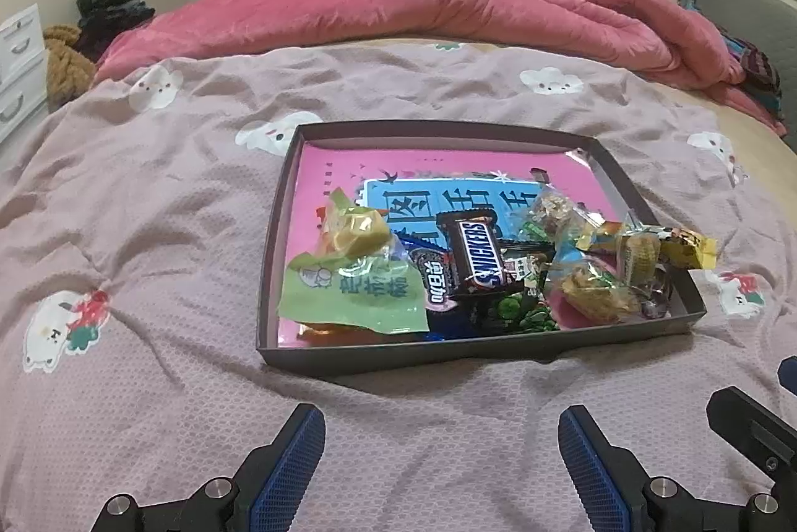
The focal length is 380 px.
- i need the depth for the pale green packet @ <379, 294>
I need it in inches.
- About 8.0 inches from the camera.
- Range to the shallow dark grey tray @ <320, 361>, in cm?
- Maybe 19.3 centimetres.
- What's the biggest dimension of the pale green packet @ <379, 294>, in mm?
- 78 millimetres end to end.
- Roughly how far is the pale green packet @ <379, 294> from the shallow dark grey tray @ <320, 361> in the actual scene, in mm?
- roughly 47 millimetres
